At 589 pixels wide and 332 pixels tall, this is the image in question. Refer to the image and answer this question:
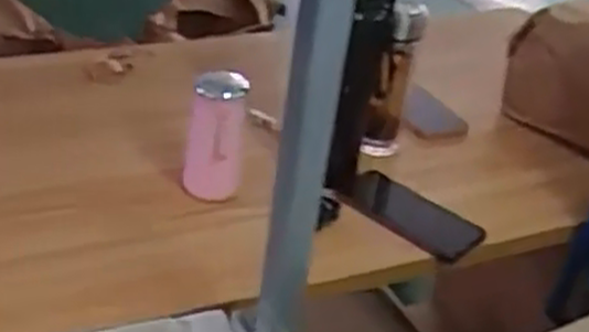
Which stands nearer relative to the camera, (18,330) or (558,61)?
(18,330)

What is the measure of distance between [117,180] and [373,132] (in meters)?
0.34

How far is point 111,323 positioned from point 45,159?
0.31m

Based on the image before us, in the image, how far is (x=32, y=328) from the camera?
32.64 inches

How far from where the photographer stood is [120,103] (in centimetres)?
125.0

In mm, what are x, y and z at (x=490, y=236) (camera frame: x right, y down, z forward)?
(225, 81, 1046)

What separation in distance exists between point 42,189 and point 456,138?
1.815ft

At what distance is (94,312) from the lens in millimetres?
854

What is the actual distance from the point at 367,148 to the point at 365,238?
0.21 meters

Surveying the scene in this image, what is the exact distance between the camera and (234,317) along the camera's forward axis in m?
0.83

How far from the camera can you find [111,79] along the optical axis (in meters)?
1.30

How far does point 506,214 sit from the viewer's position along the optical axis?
1122 millimetres

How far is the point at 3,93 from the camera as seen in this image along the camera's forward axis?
1231 millimetres

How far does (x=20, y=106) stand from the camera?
1197 millimetres

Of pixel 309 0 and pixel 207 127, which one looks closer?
pixel 309 0

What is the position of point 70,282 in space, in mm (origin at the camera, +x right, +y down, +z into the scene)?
(-227, 118, 877)

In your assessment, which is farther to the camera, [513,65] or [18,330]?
[513,65]

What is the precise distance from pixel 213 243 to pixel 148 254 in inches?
2.90

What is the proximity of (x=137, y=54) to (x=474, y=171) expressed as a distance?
1.966ft

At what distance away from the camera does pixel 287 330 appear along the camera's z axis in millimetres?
789

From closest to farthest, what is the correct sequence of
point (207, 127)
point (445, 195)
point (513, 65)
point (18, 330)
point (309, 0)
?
1. point (309, 0)
2. point (18, 330)
3. point (207, 127)
4. point (445, 195)
5. point (513, 65)

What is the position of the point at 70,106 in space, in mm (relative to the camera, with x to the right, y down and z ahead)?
(-313, -83, 1205)

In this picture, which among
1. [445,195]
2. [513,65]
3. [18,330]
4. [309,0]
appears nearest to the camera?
[309,0]
